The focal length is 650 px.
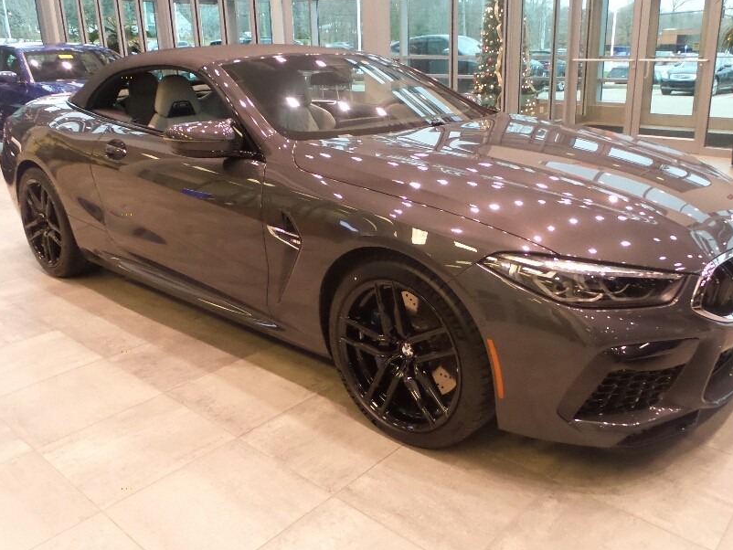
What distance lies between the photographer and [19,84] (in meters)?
7.23

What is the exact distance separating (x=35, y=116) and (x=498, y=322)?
3.07 meters

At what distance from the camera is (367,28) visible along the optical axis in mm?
7069

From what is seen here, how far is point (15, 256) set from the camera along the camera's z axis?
4.34 metres

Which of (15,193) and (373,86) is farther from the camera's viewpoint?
(15,193)

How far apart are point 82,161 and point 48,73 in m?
4.98

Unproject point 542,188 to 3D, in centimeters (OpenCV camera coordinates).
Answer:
(52, -25, 187)

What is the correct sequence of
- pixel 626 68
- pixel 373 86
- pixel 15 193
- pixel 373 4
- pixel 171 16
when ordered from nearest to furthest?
pixel 373 86
pixel 15 193
pixel 373 4
pixel 626 68
pixel 171 16

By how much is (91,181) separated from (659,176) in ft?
8.24

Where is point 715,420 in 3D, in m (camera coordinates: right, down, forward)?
(1.21, 0.50, 2.20)

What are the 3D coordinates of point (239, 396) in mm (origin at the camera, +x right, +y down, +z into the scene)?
(-477, 454, 2504)

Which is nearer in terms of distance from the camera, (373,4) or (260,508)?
(260,508)

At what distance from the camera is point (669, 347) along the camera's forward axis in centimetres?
164

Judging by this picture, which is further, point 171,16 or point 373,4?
point 171,16

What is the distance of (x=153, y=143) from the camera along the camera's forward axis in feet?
9.14

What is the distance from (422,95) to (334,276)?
119 centimetres

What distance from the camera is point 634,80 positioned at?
8.30 m

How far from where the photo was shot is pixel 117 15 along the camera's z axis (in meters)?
12.5

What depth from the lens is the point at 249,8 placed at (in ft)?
30.0

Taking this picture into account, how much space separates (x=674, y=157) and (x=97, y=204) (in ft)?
8.46

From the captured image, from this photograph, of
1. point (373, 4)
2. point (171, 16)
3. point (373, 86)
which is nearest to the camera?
point (373, 86)

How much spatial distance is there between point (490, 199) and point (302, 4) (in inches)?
541

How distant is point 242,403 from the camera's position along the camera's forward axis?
2454 mm
